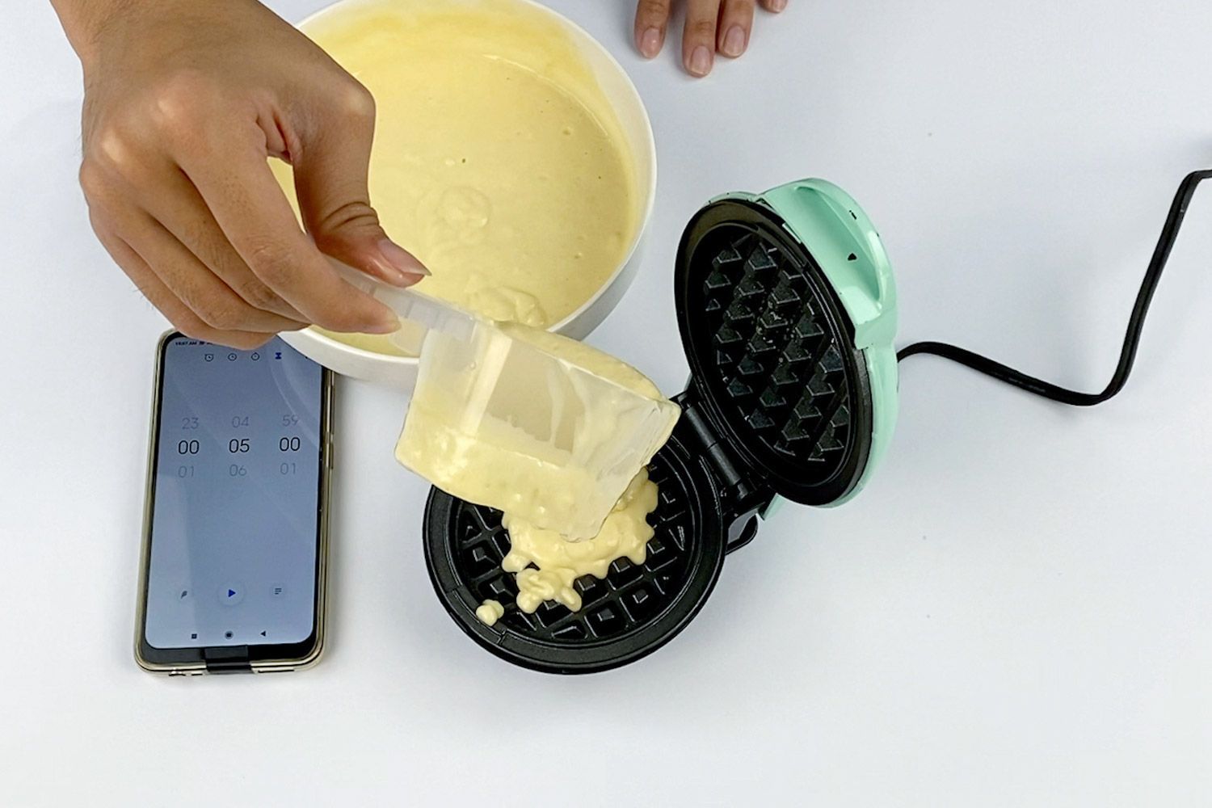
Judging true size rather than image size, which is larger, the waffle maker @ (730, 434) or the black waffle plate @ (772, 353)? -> The waffle maker
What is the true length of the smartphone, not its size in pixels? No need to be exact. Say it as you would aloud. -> One hundred forty millimetres
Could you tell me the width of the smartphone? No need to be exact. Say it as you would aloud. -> Eighty millimetres
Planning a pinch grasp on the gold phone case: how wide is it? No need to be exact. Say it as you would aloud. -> Seventy-seven millimetres
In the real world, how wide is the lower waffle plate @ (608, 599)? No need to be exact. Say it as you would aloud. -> One hundred twenty-one millimetres
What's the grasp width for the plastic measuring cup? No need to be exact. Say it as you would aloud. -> Seventy millimetres
